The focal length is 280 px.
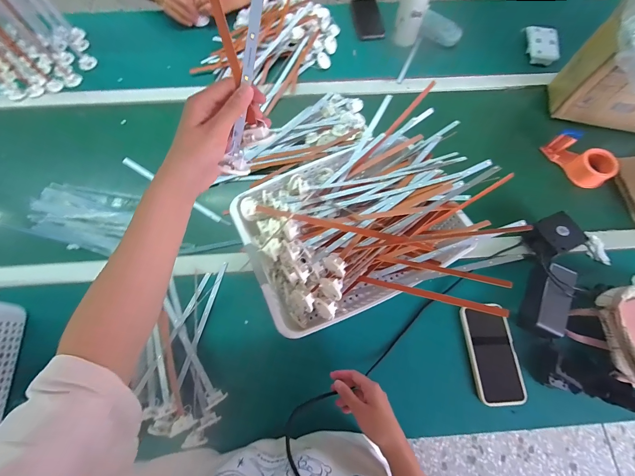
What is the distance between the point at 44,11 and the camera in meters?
0.679

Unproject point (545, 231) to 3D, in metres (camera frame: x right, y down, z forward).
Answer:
(0.426, -0.013, 0.529)

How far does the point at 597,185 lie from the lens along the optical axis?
61.3 centimetres

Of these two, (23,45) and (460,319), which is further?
(23,45)

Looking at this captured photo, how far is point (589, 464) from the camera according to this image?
1092 mm

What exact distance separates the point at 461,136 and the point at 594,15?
0.437 meters

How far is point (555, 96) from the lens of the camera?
666 mm

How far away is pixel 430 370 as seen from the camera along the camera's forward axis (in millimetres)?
511

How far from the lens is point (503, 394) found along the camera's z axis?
485mm

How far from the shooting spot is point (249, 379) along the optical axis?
493 mm

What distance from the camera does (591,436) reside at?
3.672ft

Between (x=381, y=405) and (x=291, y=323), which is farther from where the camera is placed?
(x=291, y=323)

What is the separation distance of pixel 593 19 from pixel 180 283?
1.173 metres

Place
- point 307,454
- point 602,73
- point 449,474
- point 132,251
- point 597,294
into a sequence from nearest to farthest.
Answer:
1. point 132,251
2. point 307,454
3. point 597,294
4. point 602,73
5. point 449,474

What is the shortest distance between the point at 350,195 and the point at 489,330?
0.352 metres

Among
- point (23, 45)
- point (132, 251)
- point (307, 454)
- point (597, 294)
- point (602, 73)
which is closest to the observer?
point (132, 251)

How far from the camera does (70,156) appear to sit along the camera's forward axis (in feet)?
2.415

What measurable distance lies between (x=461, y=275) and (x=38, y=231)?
2.586 feet

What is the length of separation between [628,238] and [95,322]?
0.920 m

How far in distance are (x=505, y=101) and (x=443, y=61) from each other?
0.641 ft

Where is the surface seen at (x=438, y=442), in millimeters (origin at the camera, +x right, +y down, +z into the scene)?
(470, 799, 1105)

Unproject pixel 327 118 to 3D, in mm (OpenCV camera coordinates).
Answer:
(23, -281, 665)

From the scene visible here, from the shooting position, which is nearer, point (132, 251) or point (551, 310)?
point (132, 251)
